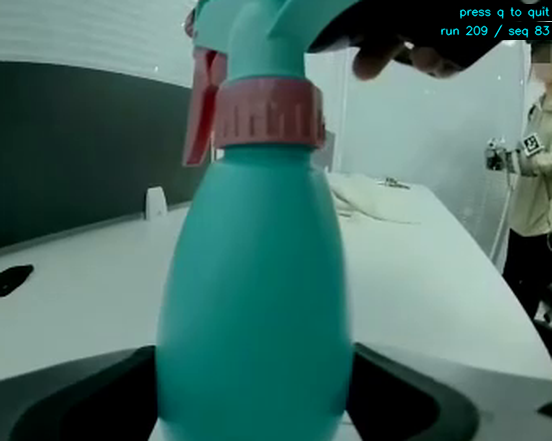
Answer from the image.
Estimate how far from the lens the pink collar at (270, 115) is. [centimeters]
5.3 centimetres

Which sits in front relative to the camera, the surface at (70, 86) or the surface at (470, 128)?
The surface at (70, 86)

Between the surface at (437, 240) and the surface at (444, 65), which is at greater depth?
The surface at (437, 240)

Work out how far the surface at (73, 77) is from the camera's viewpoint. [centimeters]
24.2 centimetres

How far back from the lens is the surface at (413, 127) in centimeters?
134.0 centimetres

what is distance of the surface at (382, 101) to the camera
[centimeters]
140.0 centimetres

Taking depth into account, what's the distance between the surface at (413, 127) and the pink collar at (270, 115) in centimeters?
162.1 centimetres

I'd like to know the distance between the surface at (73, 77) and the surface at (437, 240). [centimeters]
65.2 centimetres

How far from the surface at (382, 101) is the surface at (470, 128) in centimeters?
55.0 centimetres

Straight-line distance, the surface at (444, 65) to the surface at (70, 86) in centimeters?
40.0 centimetres

